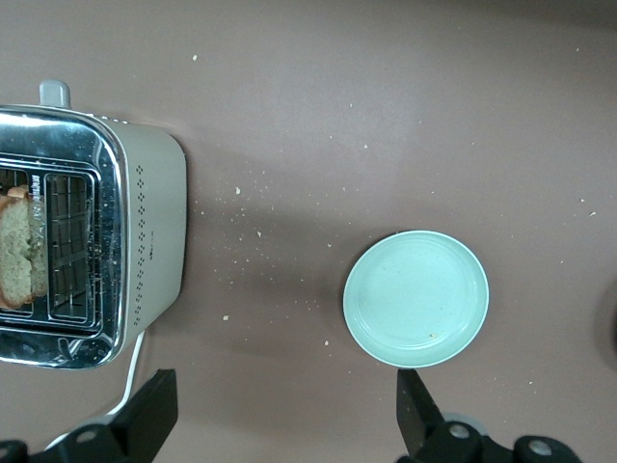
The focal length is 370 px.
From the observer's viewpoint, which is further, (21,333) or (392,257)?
(392,257)

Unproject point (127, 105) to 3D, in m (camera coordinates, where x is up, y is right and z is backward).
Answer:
(0.171, -0.242, -0.488)

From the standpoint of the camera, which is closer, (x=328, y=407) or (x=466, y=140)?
(x=466, y=140)

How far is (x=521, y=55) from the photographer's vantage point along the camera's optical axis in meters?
0.470

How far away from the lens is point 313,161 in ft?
1.638

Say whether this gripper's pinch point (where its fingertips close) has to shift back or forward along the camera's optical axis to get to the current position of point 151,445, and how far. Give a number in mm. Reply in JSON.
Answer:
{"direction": "back", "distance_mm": 38}

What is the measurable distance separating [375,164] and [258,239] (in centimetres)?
18.9

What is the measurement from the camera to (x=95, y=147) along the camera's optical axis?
0.319 m

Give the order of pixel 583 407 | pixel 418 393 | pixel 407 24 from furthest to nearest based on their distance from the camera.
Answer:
pixel 583 407, pixel 407 24, pixel 418 393

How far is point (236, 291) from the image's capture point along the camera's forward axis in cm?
53.6

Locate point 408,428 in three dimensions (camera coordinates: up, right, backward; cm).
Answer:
(-6.7, 3.4, -13.0)

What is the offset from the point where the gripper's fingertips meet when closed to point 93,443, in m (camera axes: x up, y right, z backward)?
(0.006, -0.049, 0.064)

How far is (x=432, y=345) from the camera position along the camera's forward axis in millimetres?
539

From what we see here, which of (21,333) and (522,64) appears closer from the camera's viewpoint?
(21,333)

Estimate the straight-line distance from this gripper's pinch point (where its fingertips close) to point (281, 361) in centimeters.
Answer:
41.3

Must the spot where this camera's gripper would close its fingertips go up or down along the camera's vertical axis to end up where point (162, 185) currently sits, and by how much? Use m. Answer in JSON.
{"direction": "up", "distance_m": 0.118}

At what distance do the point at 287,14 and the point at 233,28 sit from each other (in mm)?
70

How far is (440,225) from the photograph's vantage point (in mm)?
514

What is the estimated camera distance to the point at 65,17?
469 mm

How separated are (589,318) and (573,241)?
12.1cm

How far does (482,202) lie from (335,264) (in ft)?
0.718

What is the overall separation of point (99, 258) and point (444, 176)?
419 mm

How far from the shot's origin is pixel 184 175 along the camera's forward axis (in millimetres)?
486

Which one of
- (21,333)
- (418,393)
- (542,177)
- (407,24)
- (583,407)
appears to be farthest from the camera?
(583,407)

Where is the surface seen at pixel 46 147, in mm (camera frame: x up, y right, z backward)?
(76, -228, -318)

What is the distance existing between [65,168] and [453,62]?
1.488 ft

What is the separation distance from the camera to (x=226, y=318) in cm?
54.4
